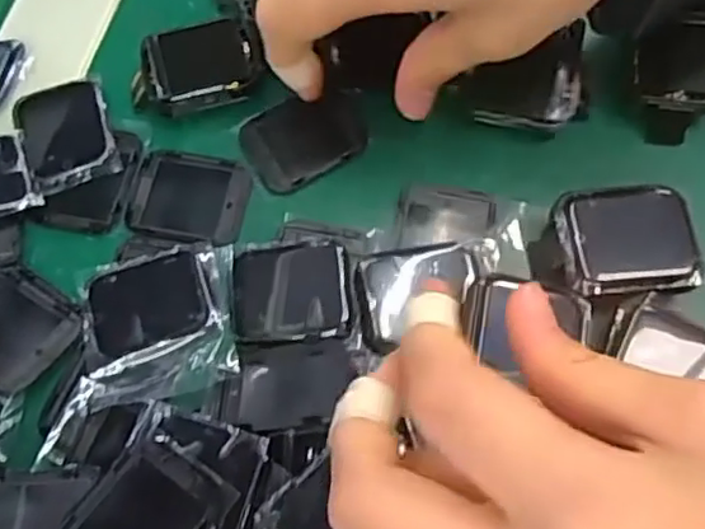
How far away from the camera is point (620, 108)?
27.0cm

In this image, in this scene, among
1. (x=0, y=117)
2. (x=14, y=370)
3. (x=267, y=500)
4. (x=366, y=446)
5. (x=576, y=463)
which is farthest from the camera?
(x=0, y=117)

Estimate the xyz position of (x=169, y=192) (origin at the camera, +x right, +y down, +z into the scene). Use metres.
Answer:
(-0.064, -0.025, 0.259)

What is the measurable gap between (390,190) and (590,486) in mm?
149

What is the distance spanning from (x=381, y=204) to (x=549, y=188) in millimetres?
63

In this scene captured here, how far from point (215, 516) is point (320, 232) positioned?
95 mm

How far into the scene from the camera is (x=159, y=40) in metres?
0.26

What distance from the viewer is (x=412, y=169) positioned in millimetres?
268

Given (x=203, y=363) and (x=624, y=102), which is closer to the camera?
(x=203, y=363)

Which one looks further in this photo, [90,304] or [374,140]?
[374,140]

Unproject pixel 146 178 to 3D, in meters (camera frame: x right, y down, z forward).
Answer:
(-0.073, -0.030, 0.260)

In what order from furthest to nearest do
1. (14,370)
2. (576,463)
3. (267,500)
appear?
1. (14,370)
2. (267,500)
3. (576,463)

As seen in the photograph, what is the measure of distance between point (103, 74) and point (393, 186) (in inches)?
4.59

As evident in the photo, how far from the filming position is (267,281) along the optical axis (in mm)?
241

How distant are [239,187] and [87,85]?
0.07 meters

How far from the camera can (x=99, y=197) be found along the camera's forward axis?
0.837 ft

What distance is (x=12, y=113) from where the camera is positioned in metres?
0.27

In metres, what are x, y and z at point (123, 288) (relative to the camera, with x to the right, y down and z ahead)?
(-0.074, 0.007, 0.239)

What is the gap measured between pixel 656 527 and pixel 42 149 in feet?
0.73

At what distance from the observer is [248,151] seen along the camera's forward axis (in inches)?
10.41

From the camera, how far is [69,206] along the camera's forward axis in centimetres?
25.4

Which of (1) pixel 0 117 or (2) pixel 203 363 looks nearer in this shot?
(2) pixel 203 363

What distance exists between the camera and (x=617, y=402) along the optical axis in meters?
0.17
